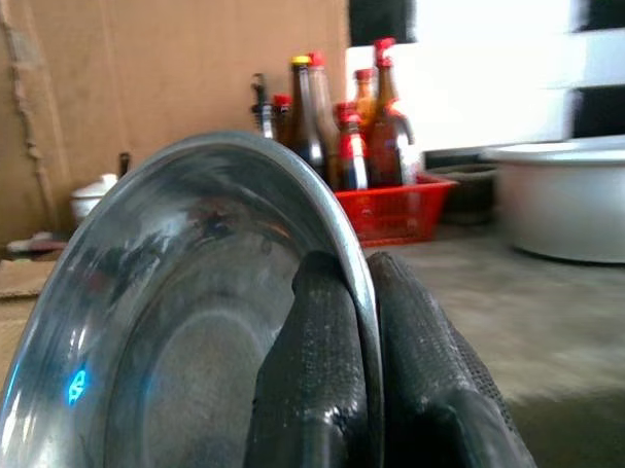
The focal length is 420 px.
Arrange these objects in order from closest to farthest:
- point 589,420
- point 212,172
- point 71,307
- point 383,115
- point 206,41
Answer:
point 212,172 < point 71,307 < point 589,420 < point 383,115 < point 206,41

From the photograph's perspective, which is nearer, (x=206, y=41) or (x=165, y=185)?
(x=165, y=185)

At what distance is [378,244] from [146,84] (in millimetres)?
499

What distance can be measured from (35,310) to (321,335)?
0.156m

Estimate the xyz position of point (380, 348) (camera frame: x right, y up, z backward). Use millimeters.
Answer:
(11, -19, -70)

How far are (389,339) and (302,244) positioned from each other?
66 millimetres

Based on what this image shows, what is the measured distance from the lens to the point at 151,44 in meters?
0.725

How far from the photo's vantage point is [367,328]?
71 millimetres

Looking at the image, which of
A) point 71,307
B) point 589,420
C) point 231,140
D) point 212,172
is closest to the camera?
point 231,140

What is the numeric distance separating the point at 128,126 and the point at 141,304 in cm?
67.6

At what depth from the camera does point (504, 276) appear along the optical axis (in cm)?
44.1

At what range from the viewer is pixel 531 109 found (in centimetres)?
80.6

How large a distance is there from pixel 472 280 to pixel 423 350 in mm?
405

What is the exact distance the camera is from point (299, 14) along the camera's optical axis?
0.724m

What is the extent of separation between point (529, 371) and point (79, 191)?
27.76 inches

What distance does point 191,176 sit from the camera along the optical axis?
0.153m

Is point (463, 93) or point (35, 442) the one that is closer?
point (35, 442)

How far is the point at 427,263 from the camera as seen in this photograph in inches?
19.87

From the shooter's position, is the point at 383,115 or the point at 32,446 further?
the point at 383,115

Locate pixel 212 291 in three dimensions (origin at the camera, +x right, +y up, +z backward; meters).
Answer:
(-0.039, -0.023, -0.164)

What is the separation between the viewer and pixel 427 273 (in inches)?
18.55

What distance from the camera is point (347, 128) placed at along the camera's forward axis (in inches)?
23.22

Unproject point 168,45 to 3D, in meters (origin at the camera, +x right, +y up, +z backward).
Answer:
(-0.249, 0.326, -0.726)
